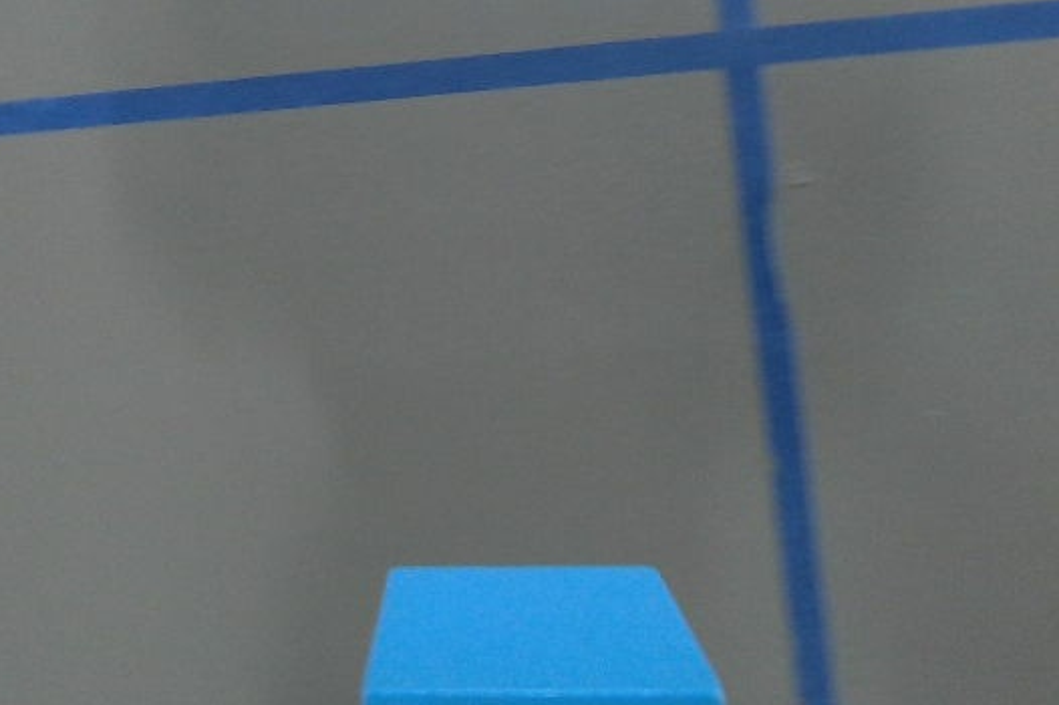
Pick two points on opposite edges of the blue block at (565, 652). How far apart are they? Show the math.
Actual size ≈ 4.9 cm
Opposite edges: (371, 652), (701, 652)
Size in pixels = 701 - 371 = 330 px
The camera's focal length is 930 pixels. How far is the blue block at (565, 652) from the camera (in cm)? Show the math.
Distance from the camera = focal length × actual size / size in pixels = 930 × 4.9 / 330 = 13.8 cm
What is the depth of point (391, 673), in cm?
13.3
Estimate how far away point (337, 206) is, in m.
0.27
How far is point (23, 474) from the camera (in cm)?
27.9
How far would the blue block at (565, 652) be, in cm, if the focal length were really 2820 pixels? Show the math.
Distance from the camera = focal length × actual size / size in pixels = 2820 × 4.9 / 330 = 41.9 cm
